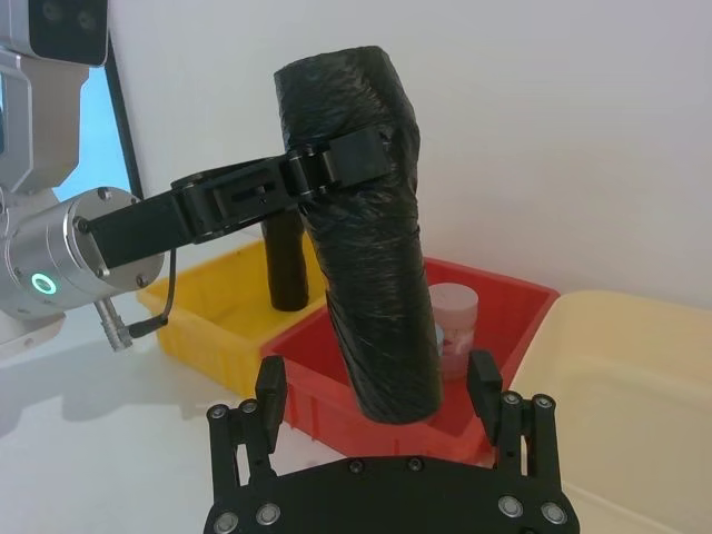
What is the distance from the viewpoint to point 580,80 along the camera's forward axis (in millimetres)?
413

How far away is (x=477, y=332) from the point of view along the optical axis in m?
0.479

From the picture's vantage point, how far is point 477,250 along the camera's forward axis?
53.3cm

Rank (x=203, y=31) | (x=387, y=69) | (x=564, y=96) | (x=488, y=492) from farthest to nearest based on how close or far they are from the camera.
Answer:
(x=203, y=31)
(x=564, y=96)
(x=387, y=69)
(x=488, y=492)

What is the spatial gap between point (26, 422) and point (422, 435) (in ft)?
1.158

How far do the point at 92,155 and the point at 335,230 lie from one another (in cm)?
91.3

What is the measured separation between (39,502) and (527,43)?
22.60 inches

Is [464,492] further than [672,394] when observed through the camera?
No

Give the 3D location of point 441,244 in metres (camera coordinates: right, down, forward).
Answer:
(0.106, -0.029, 0.557)

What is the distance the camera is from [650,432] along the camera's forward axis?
0.357 m

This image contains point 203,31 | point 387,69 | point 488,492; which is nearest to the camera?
point 488,492

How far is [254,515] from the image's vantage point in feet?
0.324

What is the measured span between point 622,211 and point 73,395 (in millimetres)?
561

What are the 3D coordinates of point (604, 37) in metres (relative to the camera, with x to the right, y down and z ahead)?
(0.223, -0.208, 0.390)

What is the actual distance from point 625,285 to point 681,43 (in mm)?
225

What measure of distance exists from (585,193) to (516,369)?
0.750 ft

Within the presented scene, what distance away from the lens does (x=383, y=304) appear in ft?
0.616

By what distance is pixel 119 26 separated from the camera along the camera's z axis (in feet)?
2.476

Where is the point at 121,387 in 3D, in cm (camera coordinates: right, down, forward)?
(-22.7, 11.6, 41.6)

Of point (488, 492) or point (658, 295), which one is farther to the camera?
point (658, 295)

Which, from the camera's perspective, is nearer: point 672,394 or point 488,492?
point 488,492

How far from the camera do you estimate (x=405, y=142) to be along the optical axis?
174mm

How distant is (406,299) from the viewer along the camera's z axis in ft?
0.621
